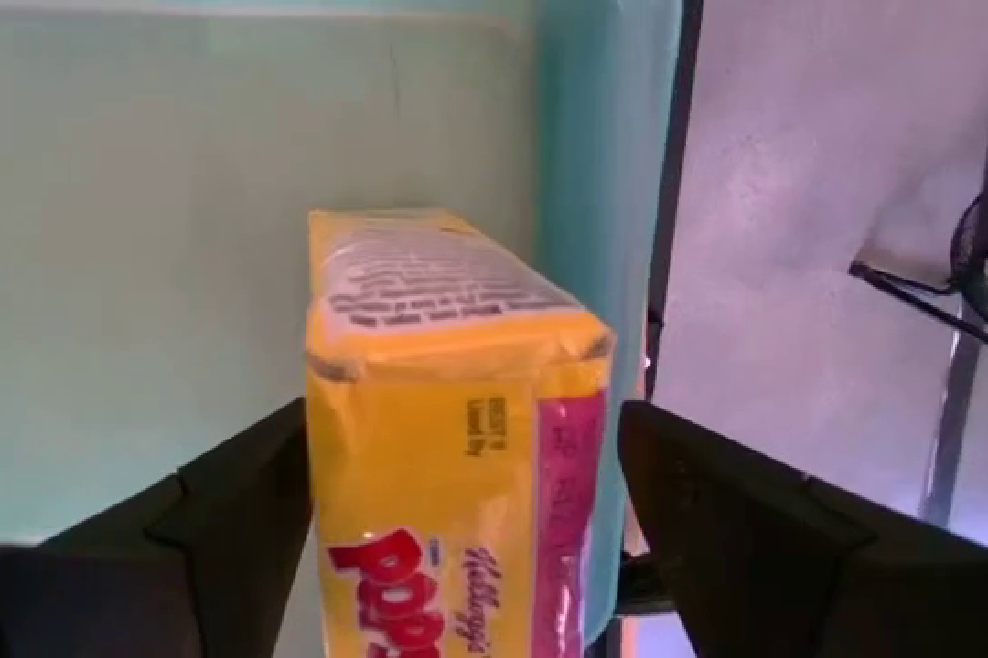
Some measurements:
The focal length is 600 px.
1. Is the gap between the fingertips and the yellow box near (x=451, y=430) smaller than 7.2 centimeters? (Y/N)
Y
